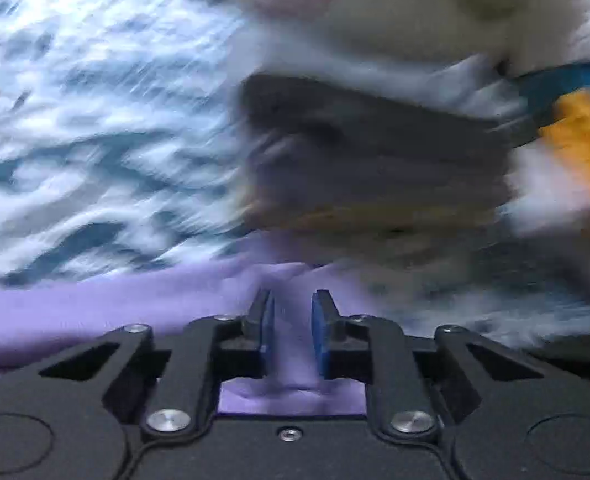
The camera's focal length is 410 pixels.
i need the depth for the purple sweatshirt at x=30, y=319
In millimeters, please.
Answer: 141mm.
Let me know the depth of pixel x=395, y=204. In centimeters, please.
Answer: 27.4cm.
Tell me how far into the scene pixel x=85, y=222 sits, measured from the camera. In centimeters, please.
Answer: 20.8cm.
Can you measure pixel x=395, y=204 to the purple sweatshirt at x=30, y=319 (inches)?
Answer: 9.0in.
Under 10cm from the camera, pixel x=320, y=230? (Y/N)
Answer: N.
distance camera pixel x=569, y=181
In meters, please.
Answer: 0.357m.
